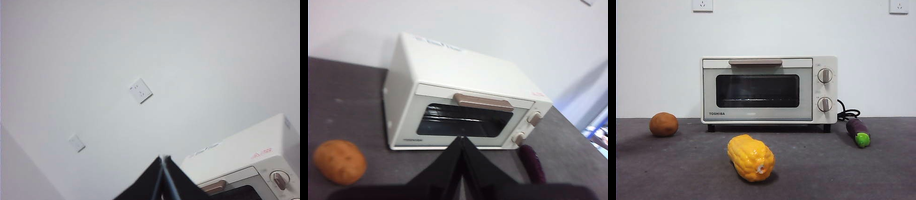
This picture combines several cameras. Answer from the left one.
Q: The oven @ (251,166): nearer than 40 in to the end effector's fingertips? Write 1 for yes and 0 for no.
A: 1
